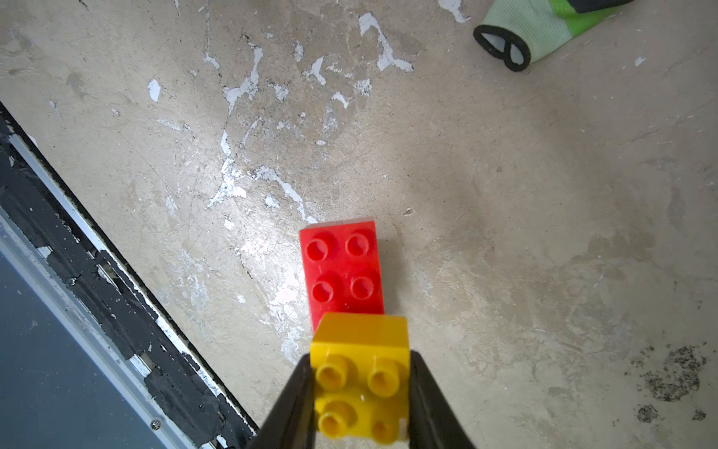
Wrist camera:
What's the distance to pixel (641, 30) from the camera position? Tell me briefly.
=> The range from the camera to pixel (641, 30) is 209 mm.
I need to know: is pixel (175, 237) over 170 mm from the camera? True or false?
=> true
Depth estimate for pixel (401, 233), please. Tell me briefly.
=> The depth of pixel (401, 233) is 237 mm.
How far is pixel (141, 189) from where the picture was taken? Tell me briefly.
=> From the viewpoint of this photo, pixel (141, 189) is 243 mm away.
